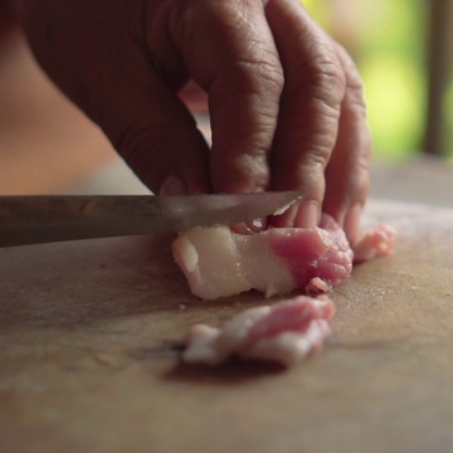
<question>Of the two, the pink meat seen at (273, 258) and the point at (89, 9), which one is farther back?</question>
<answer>point at (89, 9)</answer>
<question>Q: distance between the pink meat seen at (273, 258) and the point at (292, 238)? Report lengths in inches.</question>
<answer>0.3</answer>
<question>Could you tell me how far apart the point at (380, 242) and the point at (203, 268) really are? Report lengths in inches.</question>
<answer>2.5</answer>
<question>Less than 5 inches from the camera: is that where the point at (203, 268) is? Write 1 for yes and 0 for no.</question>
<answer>0</answer>
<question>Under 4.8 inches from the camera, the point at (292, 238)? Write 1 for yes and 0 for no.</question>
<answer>0</answer>
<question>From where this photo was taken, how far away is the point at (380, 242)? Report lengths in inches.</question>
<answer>12.9</answer>
